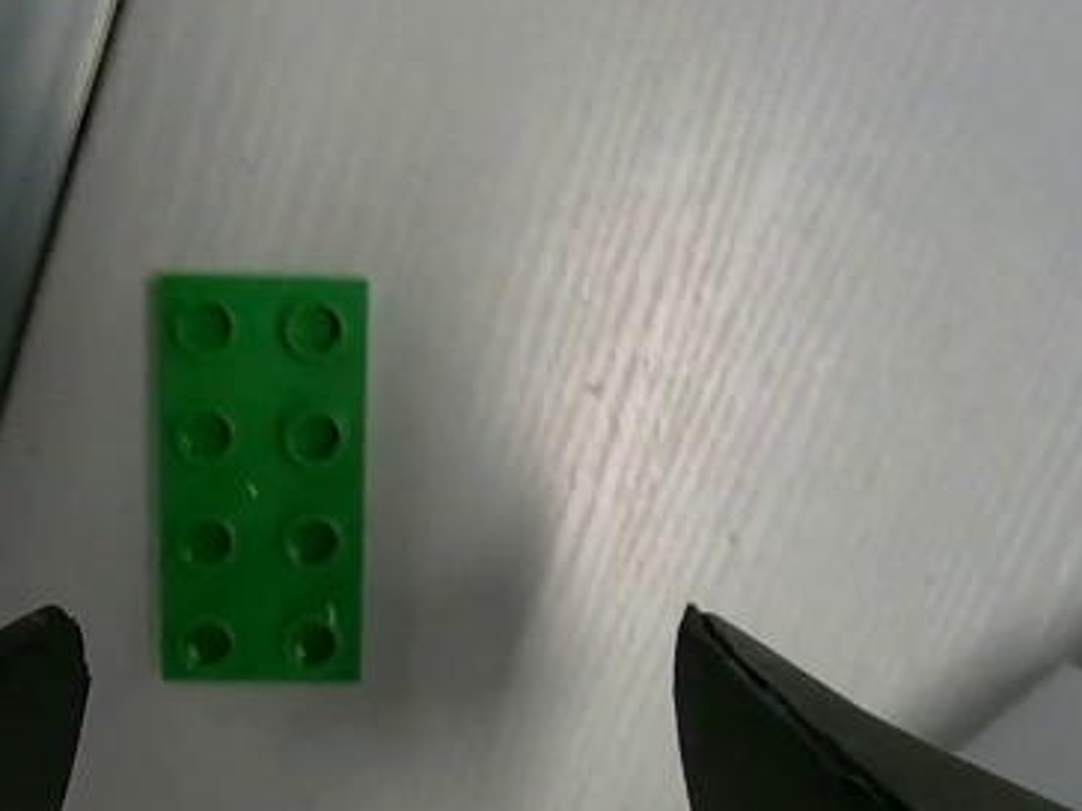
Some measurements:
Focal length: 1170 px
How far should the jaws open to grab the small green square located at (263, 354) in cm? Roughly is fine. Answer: 3
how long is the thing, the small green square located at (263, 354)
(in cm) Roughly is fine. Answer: 6
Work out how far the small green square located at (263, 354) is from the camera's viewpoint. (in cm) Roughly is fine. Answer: 17
